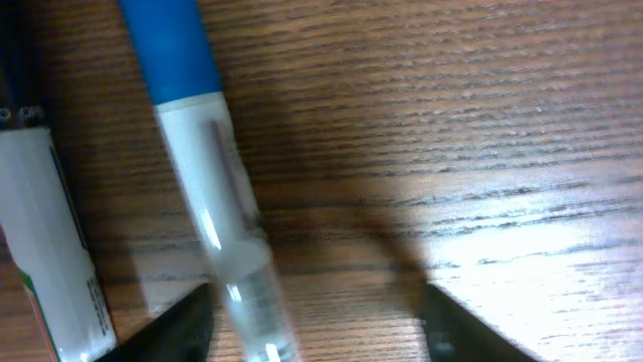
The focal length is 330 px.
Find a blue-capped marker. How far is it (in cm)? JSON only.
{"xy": [164, 20], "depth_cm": 7.3}
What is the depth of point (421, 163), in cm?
8.6
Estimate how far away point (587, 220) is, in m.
0.090
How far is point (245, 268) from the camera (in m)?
0.089
